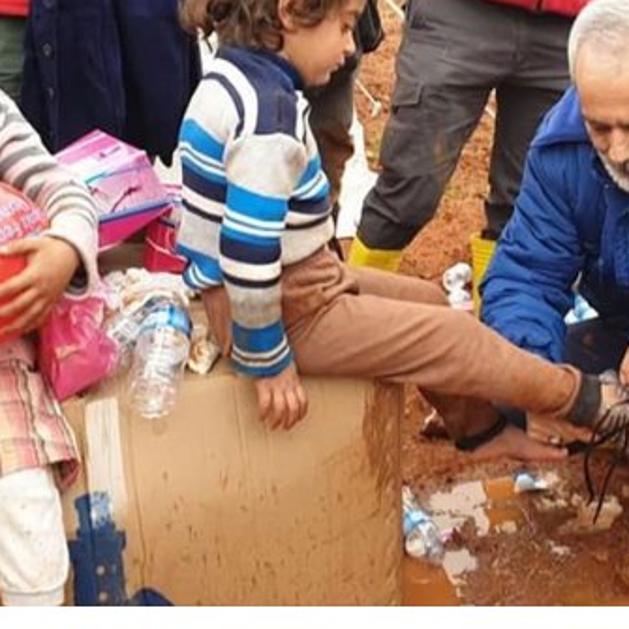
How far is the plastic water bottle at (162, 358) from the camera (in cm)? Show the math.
Opposite edges: (171, 299), (148, 418)
True span ≈ 24.4 cm
Span in the image = √((171 - 148)² + (418 - 299)²) = 121 px
Focal length ≈ 1340 px
Distance from the camera = focal length · true span / span in the image = 1340 · 24.4 / 121 = 270.2 cm
